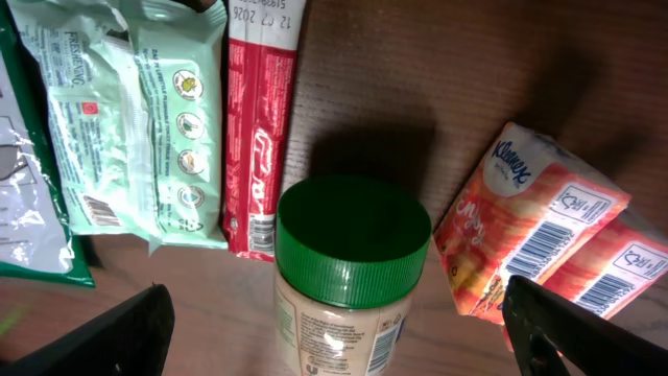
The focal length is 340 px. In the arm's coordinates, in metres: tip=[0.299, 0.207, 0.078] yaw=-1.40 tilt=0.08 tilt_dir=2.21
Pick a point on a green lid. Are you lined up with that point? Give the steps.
Green lid: at (353, 235)
Where the gripper would land: (337, 242)
Gap right in the picture ~ 0.006 m
Gap up in the picture ~ -0.001 m
Picture right, in the arm's axes = (cos(yaw), sin(yaw)) = (cos(-1.40), sin(-1.40)) = (0.170, -0.985)
Picture up, in the arm's axes = (-sin(yaw), cos(yaw)) = (0.985, 0.170)
Move = gap right * picture right + gap up * picture up = 0.006 * (0.170, -0.985) + (-0.001) * (0.985, 0.170) = (0.000, -0.006) m
Goal = tip + move = (0.299, 0.207) + (0.000, -0.006) = (0.299, 0.201) m
Length of the move = sqrt(0.000**2 + (-0.006)**2) = 0.006 m
Lined up (within 0.02 m)? 0.006 < 0.02, so yes
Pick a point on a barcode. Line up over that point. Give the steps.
Barcode: at (553, 235)
Where the gripper would land: (337, 242)
Gap right in the picture ~ 0.079 m
Gap up in the picture ~ 0.004 m
Picture right, in the arm's axes = (cos(yaw), sin(yaw)) = (cos(-1.40), sin(-1.40)) = (0.170, -0.985)
Picture up, in the arm's axes = (-sin(yaw), cos(yaw)) = (0.985, 0.170)
Move = gap right * picture right + gap up * picture up = 0.079 * (0.170, -0.985) + 0.004 * (0.985, 0.170) = (0.017, -0.077) m
Goal = tip + move = (0.299, 0.207) + (0.017, -0.077) = (0.316, 0.130) m
Length of the move = sqrt(0.017**2 + (-0.077)**2) = 0.079 m
Lined up to begin with (within 0.02 m)? 0.079 >= 0.02, so no
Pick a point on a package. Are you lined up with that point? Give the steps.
Package: at (537, 202)
Where the gripper would land: (337, 242)
Gap right in the picture ~ 0.072 m
Gap up in the picture ~ 0.015 m
Picture right, in the arm's axes = (cos(yaw), sin(yaw)) = (cos(-1.40), sin(-1.40)) = (0.170, -0.985)
Picture up, in the arm's axes = (-sin(yaw), cos(yaw)) = (0.985, 0.170)
Move = gap right * picture right + gap up * picture up = 0.072 * (0.170, -0.985) + 0.015 * (0.985, 0.170) = (0.027, -0.068) m
Goal = tip + move = (0.299, 0.207) + (0.027, -0.068) = (0.326, 0.139) m
Length of the move = sqrt(0.027**2 + (-0.068)**2) = 0.073 m
Lined up (within 0.02 m)? 0.073 >= 0.02, so no
